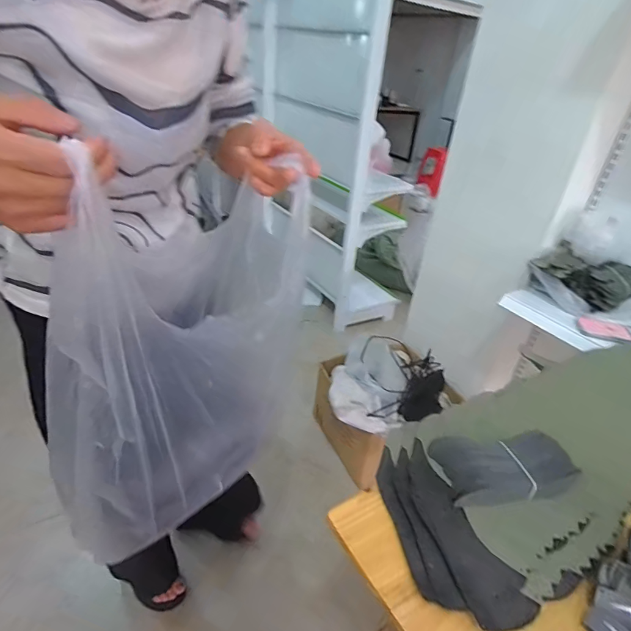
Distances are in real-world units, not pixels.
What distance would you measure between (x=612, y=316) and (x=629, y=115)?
584mm

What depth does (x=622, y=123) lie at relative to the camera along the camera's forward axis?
45.70 inches

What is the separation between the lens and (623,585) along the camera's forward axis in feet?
1.503

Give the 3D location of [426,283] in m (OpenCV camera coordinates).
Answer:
(0.476, -0.133, 1.772)

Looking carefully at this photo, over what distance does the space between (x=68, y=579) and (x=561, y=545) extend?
1333mm

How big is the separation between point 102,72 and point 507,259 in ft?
4.691

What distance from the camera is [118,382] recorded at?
387 mm

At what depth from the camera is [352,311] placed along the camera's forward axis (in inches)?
92.49

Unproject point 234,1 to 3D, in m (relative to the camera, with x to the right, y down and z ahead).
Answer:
(-0.111, -0.439, 0.613)

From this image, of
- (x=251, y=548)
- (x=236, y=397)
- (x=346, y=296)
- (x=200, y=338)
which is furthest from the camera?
(x=346, y=296)

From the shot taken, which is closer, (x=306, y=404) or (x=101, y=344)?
(x=101, y=344)

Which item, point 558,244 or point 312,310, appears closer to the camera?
point 558,244

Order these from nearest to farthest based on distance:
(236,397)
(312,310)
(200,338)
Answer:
(200,338) → (236,397) → (312,310)

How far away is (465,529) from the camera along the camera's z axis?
520mm

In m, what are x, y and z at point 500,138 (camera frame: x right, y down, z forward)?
(0.653, -0.621, 1.468)

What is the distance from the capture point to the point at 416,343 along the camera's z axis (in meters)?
1.836

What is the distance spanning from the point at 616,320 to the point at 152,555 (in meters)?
1.419

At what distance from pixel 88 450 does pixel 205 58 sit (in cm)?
51.6

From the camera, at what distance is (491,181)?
1533 millimetres

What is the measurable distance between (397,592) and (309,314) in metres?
2.074

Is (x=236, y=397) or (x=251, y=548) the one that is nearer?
(x=236, y=397)

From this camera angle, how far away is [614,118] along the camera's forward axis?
1131 mm

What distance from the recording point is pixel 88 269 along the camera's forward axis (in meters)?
0.329
